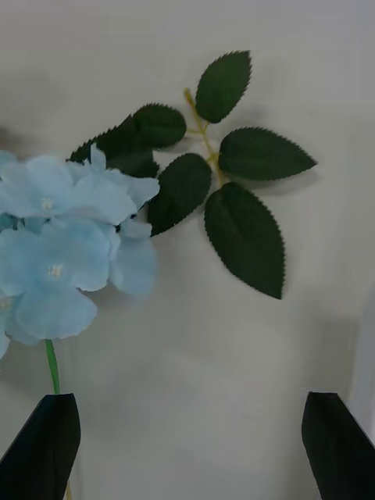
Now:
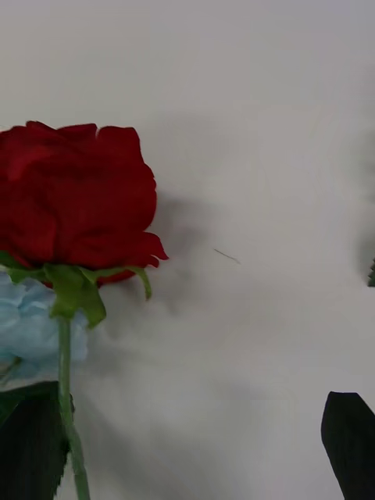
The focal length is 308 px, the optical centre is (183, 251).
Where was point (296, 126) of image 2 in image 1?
[105, 92]
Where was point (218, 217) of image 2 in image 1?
[43, 150]
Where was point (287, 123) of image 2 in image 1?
[100, 90]
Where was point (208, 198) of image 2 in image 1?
[40, 136]
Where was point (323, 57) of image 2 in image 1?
[131, 47]
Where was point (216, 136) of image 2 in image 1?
[54, 93]
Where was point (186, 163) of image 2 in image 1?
[30, 110]
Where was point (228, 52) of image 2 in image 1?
[73, 33]
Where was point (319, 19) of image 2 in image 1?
[135, 19]
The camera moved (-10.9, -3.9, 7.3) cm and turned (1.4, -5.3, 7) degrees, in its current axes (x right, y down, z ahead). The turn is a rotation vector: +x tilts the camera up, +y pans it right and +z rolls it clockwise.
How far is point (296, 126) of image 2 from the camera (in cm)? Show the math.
Match in image 1: (105, 92)
Lens distortion: small
Without the rotation = (105, 92) rotated by (-1.4, 5.3, -7) degrees = (118, 113)
Disparity in x = 118 - 296 = -178 px
Pixels from centre = 118 - 183 = -65 px
Depth = (focal length * move right - pixels from centre * move ahead) / disparity = (308 * (-10.9) - (-65) * 7.3) / (-178) = (-3357.2 - (-474.5)) / (-178) = -2882.7 / (-178) = 16.2 cm
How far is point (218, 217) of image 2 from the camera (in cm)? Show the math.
Match in image 1: (43, 150)
Lens distortion: small
Without the rotation = (43, 150) rotated by (-1.4, 5.3, -7) degrees = (67, 177)
Disparity in x = 67 - 218 = -151 px
Pixels from centre = 67 - 183 = -116 px
Depth = (focal length * move right - pixels from centre * move ahead) / disparity = (308 * (-10.9) - (-116) * 7.3) / (-151) = (-3357.2 - (-846.8)) / (-151) = -2510.4 / (-151) = 16.6 cm
